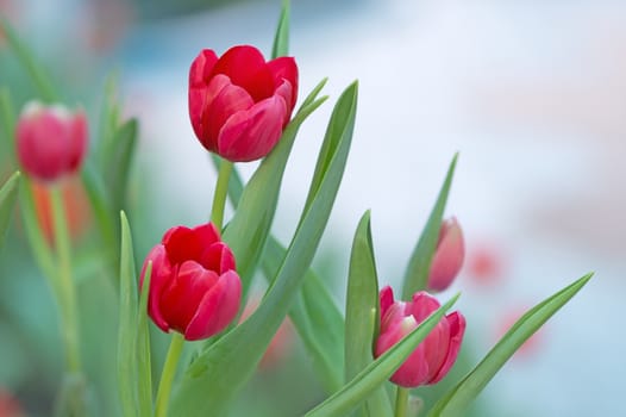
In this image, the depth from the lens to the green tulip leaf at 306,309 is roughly 99 centimetres.
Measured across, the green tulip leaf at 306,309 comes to 3 centimetres.
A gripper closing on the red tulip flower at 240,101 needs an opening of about 6 centimetres.
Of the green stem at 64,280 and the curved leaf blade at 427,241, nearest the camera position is the curved leaf blade.
